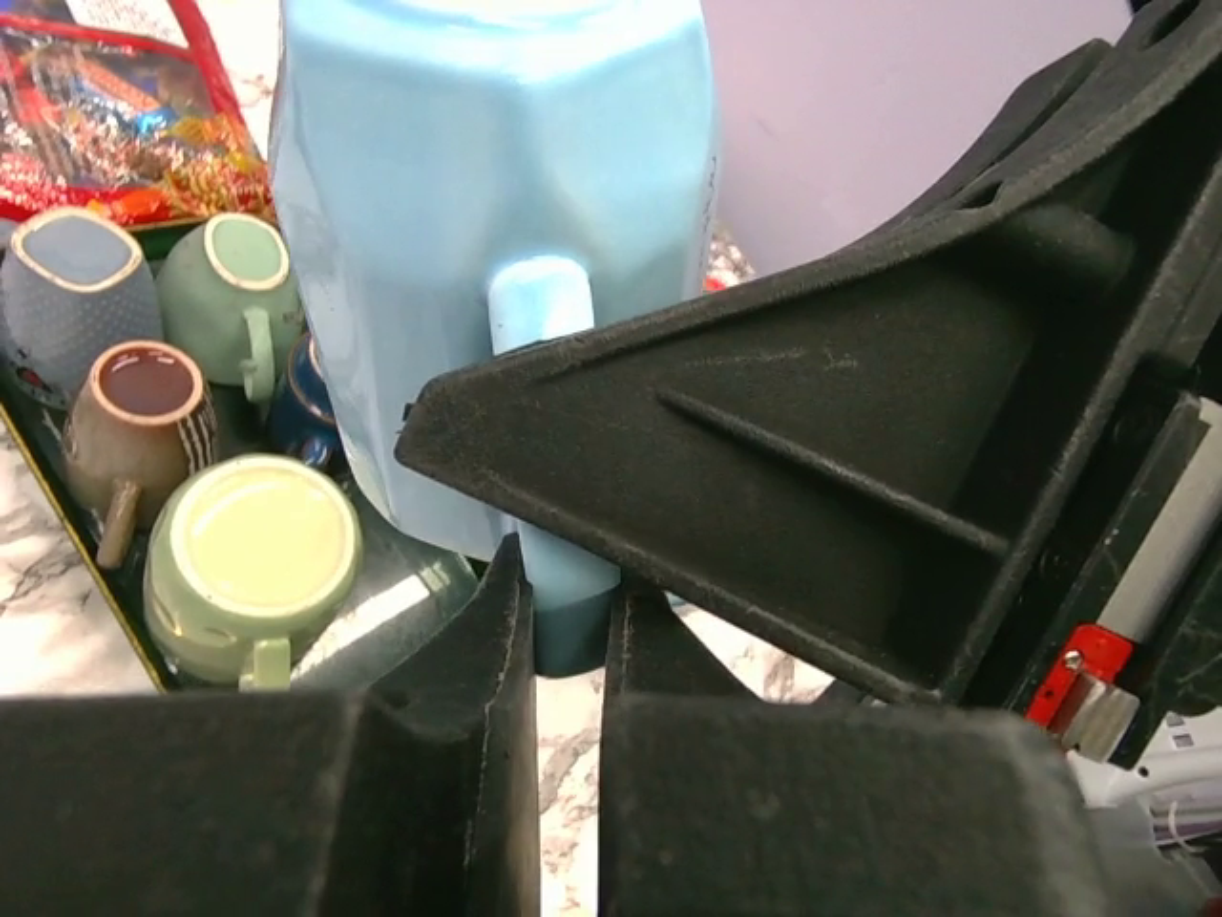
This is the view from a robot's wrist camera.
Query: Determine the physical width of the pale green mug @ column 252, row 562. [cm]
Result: 7.9
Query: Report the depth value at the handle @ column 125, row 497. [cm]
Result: 32.9
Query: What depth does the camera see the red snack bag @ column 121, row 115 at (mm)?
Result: 431
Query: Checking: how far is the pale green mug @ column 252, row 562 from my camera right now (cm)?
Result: 30.6
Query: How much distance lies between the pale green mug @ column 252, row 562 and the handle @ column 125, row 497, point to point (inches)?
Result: 3.0
